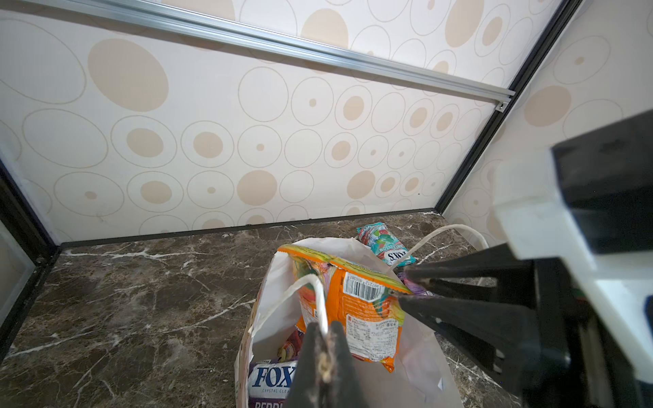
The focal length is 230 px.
The spot at (275, 267) from the orange snack packet @ (364, 318), distance? Measure in m. Round it. Number only.
Answer: 0.10
Give me the depth of the orange snack packet @ (364, 318). Measure in m. Round it. Number only.
Answer: 0.20
Taking 0.4 metres as the threshold, is the spot at (311, 177) beyond it from the camera?
Answer: yes
Could you tell me how far apart the spot at (363, 290) and the spot at (162, 339) really are? Measure in m. Round it. Number only.
Answer: 0.40
If I'm looking through this camera, how far away is the spot at (363, 290)? Measure in m. Round it. Number only.
Answer: 0.19
Determine whether the spot at (286, 164) or the spot at (275, 267) is closer to the camera.
Answer: spot at (275, 267)
Looking at this photo, is the spot at (127, 261) or the spot at (432, 159) farther from where the picture was taken?
Answer: spot at (432, 159)
Determine whether the spot at (162, 339) is located at a distance greater than 0.9 metres from the camera.
Answer: no
